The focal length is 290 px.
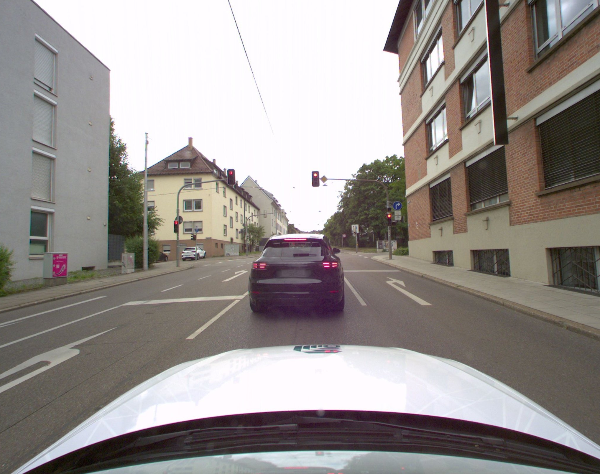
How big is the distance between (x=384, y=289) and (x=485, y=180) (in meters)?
6.28

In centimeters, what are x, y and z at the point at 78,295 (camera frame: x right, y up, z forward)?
(-762, -199, 1026)

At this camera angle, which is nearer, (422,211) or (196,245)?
(422,211)

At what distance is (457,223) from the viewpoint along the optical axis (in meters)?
12.7

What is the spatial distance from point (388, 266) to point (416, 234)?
363 centimetres

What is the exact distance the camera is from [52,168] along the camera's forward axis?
49.4 feet

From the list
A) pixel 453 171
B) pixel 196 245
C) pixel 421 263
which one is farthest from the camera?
pixel 196 245

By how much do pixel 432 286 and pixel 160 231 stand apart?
37.2 meters

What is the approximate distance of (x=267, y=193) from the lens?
2813 inches

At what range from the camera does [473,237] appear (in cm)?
1131

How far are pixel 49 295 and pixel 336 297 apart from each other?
9968mm

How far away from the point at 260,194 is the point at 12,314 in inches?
2492

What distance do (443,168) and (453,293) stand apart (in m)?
8.33

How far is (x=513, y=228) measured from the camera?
8935mm

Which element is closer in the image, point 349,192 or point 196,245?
point 196,245

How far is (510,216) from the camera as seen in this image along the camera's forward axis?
9.13 metres

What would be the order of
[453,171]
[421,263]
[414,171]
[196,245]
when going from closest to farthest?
[453,171]
[421,263]
[414,171]
[196,245]

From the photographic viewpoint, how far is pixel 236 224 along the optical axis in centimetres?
4947

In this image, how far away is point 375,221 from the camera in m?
40.3

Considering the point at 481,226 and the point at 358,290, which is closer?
the point at 358,290

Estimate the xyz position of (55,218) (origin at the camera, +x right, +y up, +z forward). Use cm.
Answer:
(-1222, 92, 1498)

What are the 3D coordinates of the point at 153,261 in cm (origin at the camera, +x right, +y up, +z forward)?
(-943, -154, 1903)

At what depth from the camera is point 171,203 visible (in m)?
38.6
